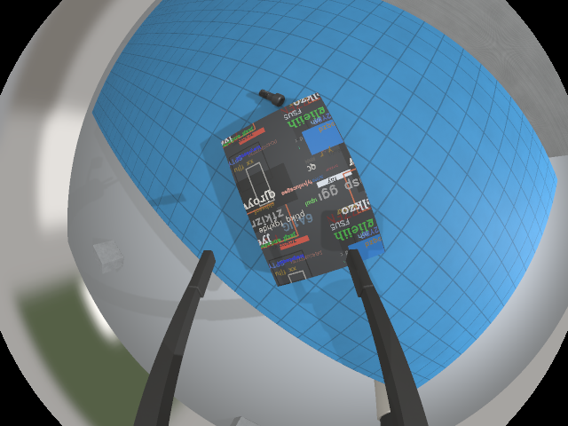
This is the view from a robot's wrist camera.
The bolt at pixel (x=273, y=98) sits 227 mm from the camera.
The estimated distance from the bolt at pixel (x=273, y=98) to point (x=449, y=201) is 283 mm.
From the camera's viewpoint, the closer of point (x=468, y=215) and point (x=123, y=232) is point (x=468, y=215).
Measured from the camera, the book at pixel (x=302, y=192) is 218 mm away.
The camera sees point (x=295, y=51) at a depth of 227 mm.
